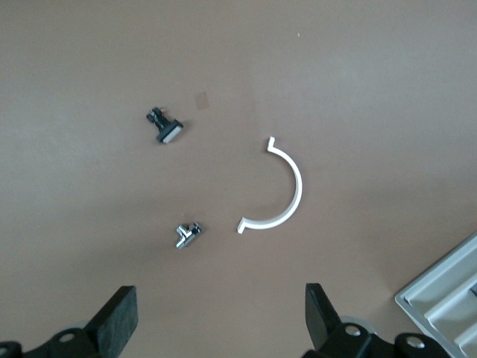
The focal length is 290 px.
Prompt: if the hand moves 89 centimetres straight ahead, does it still fall short of the curved strip
Return a boolean.
Response: False

Prompt: Which direction and how far sideways to align the fingertips with the curved strip? I need it in cm. Round it.
Response: 2 centimetres right

